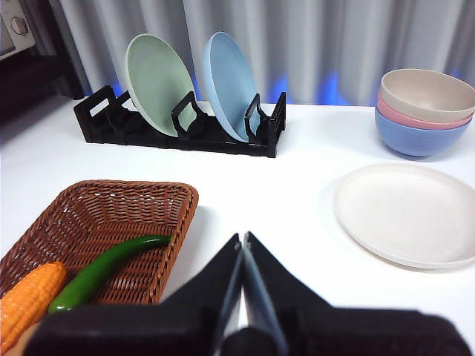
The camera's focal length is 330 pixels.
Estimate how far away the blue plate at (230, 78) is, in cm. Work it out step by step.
Physical size: about 19.2 cm
Opposite edges: (213, 34), (247, 141)
Size in pixels = sqrt((247 - 213)^2 + (141 - 34)^2) = 112 px
Depth = focal length * physical size / size in pixels = 330 * 19.2 / 112 = 56.6 cm
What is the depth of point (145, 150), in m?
0.67
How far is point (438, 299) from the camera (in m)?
0.37
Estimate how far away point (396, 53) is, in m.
0.69
